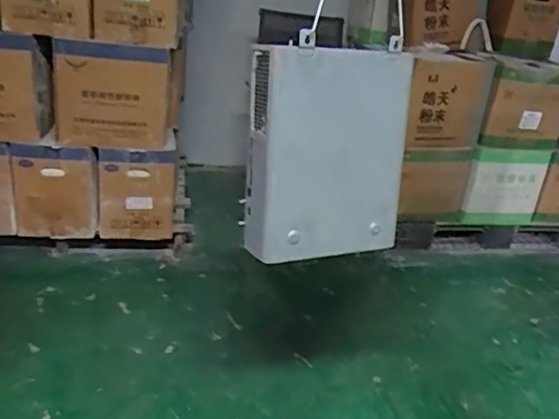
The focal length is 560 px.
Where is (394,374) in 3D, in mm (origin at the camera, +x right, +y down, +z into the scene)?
(363, 521, 1756)

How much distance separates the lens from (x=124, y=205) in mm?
2156

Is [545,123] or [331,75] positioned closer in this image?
[331,75]

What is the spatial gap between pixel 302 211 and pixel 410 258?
4.934 feet

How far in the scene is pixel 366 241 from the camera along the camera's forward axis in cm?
119.9

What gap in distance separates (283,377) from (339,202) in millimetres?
765

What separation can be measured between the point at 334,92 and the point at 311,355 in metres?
1.044

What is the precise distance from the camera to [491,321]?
2156mm

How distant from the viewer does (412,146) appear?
239.0cm

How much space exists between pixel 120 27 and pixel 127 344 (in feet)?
3.515

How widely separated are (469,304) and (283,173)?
4.907 feet

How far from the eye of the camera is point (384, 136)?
1.104 meters

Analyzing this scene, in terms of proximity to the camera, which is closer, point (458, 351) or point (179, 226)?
point (458, 351)

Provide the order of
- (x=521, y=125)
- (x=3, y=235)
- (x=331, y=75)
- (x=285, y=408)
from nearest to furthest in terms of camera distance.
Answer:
(x=331, y=75)
(x=285, y=408)
(x=3, y=235)
(x=521, y=125)

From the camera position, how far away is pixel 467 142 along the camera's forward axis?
8.053ft

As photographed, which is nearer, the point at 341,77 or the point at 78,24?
the point at 341,77

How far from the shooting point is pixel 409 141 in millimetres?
2372

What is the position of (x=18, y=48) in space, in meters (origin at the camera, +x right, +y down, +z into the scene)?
(-0.861, -0.531, 1.832)

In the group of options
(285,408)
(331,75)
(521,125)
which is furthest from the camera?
(521,125)

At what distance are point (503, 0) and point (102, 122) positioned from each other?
182.2 centimetres

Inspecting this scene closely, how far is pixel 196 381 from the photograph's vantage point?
163.1cm

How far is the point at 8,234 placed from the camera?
2.166 m

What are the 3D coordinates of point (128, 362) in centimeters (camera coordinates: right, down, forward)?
(-47.2, 48.1, 174.2)
